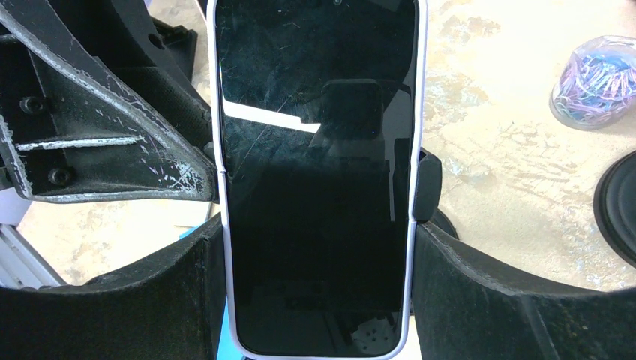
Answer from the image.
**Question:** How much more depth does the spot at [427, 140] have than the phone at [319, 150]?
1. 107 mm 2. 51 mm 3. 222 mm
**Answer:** 3.

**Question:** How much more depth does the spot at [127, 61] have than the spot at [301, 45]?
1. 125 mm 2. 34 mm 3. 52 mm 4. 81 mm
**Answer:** 2.

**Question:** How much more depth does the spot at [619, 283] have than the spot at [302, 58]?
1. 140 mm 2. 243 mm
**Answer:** 1.

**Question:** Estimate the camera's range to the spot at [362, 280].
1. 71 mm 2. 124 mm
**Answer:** 2.

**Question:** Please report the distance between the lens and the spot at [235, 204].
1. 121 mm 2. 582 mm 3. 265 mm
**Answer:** 1.

